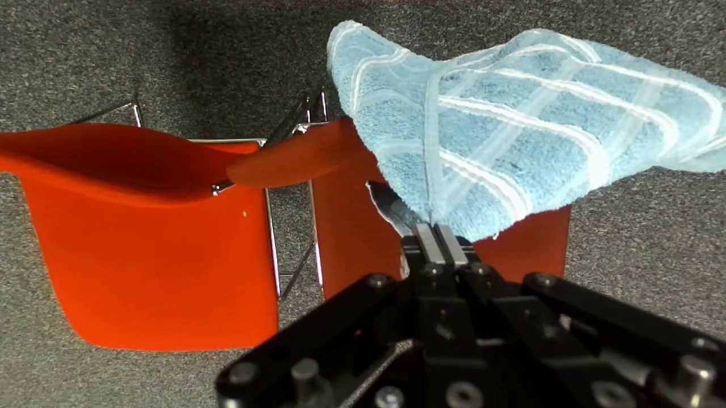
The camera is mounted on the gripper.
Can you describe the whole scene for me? The view looks down on a dark grey, speckled carpet with red-orange chairs that have metal frames. A black mechanical gripper reaches in from the bottom, with a light blue cloth with white stripes at its tips. The cloth spreads out towards the upper right, partly covering one of the chairs.
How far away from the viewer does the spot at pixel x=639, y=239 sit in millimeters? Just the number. 1156
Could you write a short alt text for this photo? Black gripper holding a blue and white cloth over a red chair.
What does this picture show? A robot gripper is holding a striped cloth above red-orange chairs on a carpeted floor.
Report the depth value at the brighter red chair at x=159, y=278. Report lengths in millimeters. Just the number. 718
